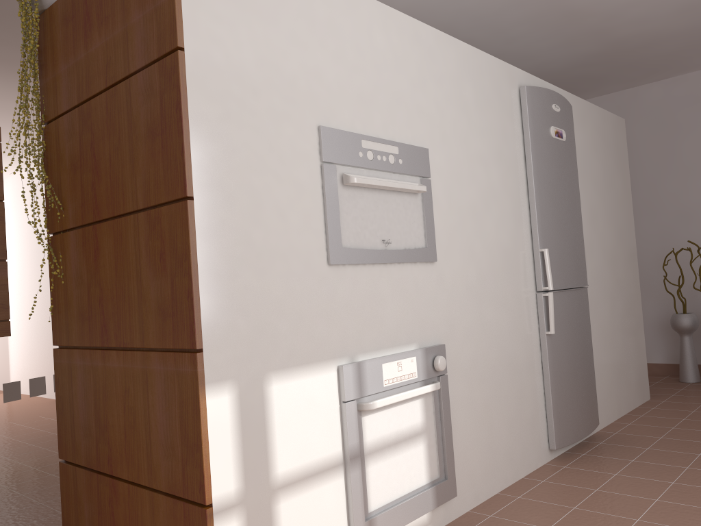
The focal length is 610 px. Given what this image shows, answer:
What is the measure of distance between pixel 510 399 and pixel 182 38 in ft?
6.77

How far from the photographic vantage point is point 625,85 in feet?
17.1

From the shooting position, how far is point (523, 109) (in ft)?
10.2

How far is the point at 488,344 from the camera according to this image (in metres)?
2.68

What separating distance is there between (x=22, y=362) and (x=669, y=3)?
701 cm

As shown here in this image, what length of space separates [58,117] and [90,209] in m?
0.42

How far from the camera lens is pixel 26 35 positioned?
85.2 inches

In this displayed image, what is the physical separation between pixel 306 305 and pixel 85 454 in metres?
0.90

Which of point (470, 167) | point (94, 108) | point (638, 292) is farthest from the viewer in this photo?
point (638, 292)

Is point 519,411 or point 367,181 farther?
point 519,411

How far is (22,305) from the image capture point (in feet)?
22.5

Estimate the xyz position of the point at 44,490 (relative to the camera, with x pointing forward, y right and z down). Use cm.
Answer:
(316, -159, 118)

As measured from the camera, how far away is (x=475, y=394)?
8.41ft

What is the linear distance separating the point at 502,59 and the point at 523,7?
0.82 meters

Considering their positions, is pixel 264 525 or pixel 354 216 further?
pixel 354 216

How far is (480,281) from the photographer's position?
2674 mm

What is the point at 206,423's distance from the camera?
1.58m

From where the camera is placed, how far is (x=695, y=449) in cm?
305

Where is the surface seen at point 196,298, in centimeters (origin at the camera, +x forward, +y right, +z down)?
(159, -40, 9)

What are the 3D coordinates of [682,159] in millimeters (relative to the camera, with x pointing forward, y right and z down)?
(5049, 2764, -857)

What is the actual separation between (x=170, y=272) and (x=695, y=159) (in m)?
4.79

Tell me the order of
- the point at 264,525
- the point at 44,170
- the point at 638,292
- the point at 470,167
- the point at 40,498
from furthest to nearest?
the point at 638,292 → the point at 40,498 → the point at 470,167 → the point at 44,170 → the point at 264,525
